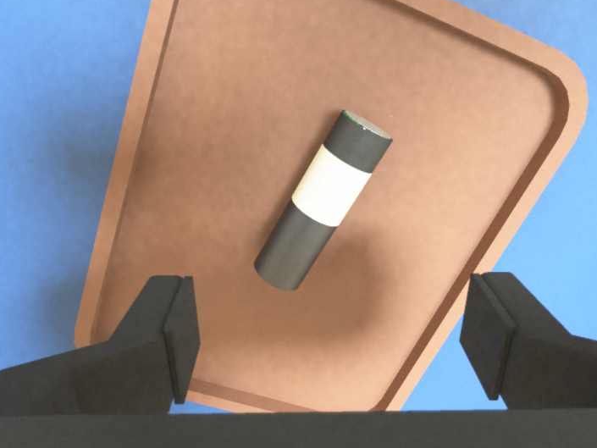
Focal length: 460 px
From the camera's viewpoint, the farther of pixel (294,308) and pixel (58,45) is pixel (294,308).
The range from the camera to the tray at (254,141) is 17.7 cm.
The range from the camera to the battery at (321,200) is 16.6 cm.
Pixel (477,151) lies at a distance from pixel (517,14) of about 4.9 cm.
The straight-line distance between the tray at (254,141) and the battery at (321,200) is 3.6 cm.
